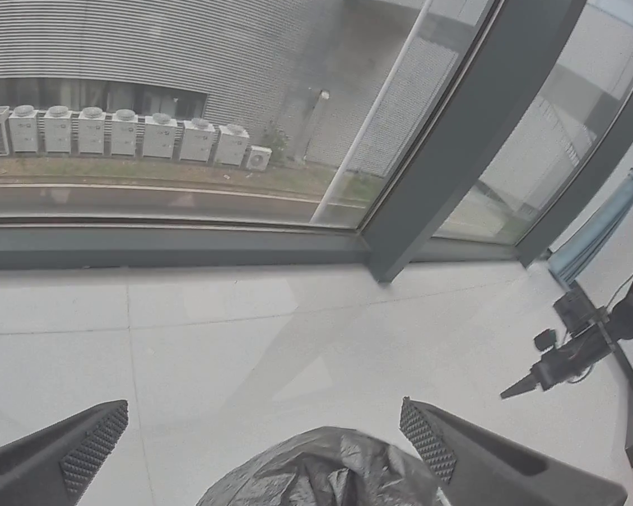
Calculate the distance from the spot at <392, 436> to the spot at <69, 311>. Use inches. Answer in JSON.
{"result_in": 24.9}
Distance from the spot at <27, 287> to the spot at <164, 68>? Use inches. Answer in JSON.
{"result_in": 17.2}
How far from the camera would you say the spot at <164, 68> is? Use inches. Answer in JSON.
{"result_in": 13.8}
Order the spot at <462, 355> and the spot at <27, 287> by distance to the camera: which is closest? Answer in JSON.
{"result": "spot at <27, 287>"}
depth from camera for the spot at <69, 311>
Use inches. Answer in JSON.
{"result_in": 14.5}
Which has the larger distance to the camera, the spot at <510, 254> or the spot at <392, 436>? Answer in JSON.
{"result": "spot at <510, 254>"}
Looking at this photo, what's the depth of the spot at <228, 276>? Use inches. Answer in JSON.
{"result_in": 23.4}
